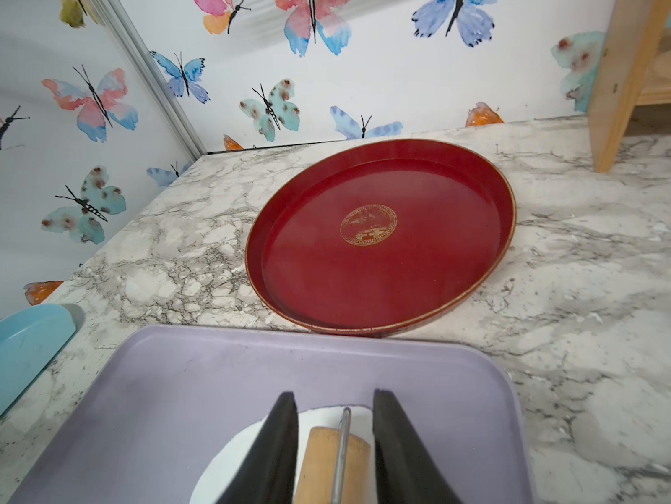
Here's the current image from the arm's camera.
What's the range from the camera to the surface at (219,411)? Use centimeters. 23.9 centimeters
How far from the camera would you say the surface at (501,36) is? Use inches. 15.1 inches
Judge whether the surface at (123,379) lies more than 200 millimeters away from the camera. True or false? true
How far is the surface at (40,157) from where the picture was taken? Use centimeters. 48.3 centimeters
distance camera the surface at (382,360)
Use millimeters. 232 millimeters
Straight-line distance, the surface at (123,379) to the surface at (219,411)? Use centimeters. 13.5 centimeters
